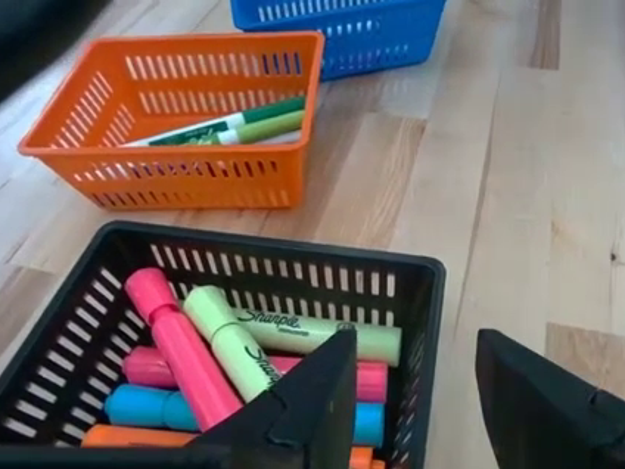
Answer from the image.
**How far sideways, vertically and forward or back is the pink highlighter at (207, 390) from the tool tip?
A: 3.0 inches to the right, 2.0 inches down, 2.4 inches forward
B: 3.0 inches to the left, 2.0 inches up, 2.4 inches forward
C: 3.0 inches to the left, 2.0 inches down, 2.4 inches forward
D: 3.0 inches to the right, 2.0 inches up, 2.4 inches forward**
C

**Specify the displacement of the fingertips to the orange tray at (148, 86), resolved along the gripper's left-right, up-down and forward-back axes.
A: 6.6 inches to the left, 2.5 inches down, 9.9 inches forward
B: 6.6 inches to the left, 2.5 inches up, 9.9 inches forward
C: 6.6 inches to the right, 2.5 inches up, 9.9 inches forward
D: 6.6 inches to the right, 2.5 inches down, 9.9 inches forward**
B

